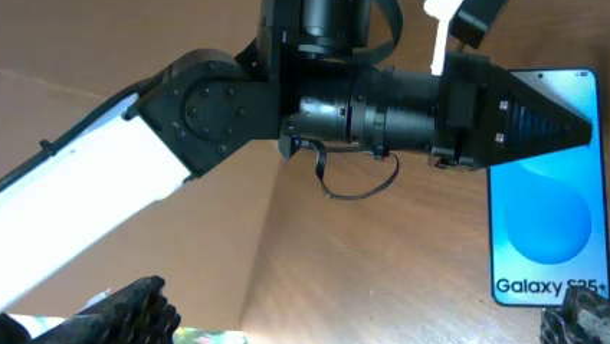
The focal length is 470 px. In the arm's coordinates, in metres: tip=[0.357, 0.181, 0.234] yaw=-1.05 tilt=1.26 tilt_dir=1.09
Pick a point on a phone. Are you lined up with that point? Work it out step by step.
Phone: pixel (547, 187)
Where the gripper would land, going straight down: right of the picture
Offset right in the picture ~ -0.099 m
Offset up in the picture ~ 0.102 m
Picture right, in the arm's axes = (cos(yaw), sin(yaw)) = (cos(-1.05), sin(-1.05)) = (0.498, -0.867)
Picture up, in the arm's axes = (-sin(yaw), cos(yaw)) = (0.867, 0.498)
Move = offset right * picture right + offset up * picture up = -0.099 * (0.498, -0.867) + 0.102 * (0.867, 0.498) = (0.039, 0.137) m
New position = tip + move = (0.357, 0.181) + (0.039, 0.137) = (0.396, 0.318) m
Distance to move = sqrt(0.039**2 + 0.137**2) = 0.142 m
Lined up (within 0.02 m)? 0.142 >= 0.02, so no
